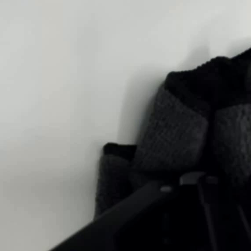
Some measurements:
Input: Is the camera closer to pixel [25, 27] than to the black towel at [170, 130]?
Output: No
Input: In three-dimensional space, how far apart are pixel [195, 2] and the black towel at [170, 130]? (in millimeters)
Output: Close to 94 millimeters.
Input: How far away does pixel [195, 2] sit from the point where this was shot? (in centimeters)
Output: It's roughly 19.6 centimeters from the lens.
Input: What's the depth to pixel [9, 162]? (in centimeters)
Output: Somewhere near 17.6 centimeters.
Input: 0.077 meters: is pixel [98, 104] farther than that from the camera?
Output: Yes
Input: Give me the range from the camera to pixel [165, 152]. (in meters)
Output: That's 0.149 meters.
